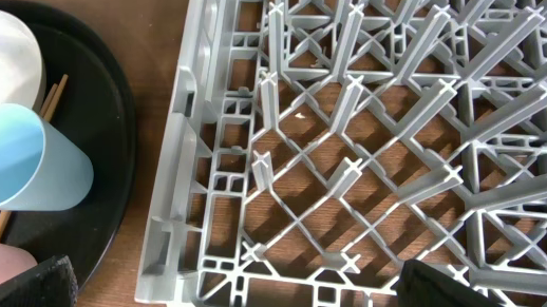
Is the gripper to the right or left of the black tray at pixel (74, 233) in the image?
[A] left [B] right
[B]
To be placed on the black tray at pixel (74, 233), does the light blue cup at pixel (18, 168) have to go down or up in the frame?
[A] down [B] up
[A]
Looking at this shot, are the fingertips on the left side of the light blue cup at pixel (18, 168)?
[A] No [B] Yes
[A]
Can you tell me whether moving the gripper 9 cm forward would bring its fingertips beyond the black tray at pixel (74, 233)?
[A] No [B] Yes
[A]
